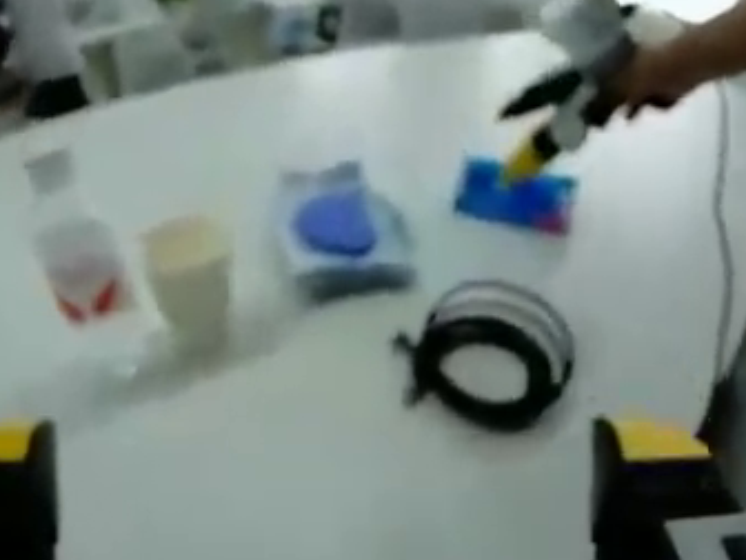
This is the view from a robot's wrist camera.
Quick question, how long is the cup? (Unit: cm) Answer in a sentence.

The real-world length of the cup comes to approximately 10.7 centimeters.

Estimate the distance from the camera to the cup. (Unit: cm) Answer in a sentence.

The picture puts the cup at a depth of 32.6 centimeters.

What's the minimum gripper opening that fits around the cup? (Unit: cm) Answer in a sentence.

The cup is approximately 5.7 centimeters in width.

